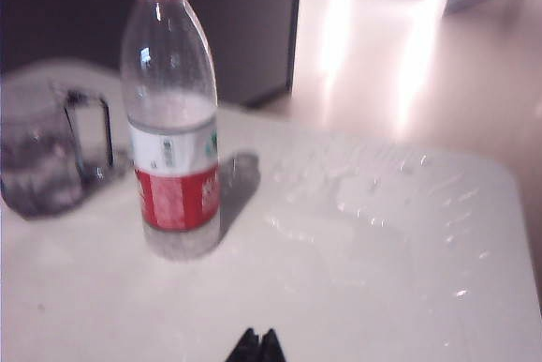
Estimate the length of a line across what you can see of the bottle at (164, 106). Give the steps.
Actual size ~ 6.1 cm
Endpoints: (125, 110), (216, 101)
Size in pixels = sqrt((216 - 125)**2 + (110 - 101)**2) = 91 px
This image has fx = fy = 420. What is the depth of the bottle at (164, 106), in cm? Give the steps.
Distance = focal length * actual size / size in pixels = 420 * 6.1 / 91 = 28.2 cm
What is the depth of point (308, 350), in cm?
31.2
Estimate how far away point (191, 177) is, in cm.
32.1
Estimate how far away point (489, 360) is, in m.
0.320
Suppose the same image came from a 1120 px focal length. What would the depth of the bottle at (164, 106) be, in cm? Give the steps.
Distance = focal length * actual size / size in pixels = 1120 * 6.1 / 91 = 75.1 cm
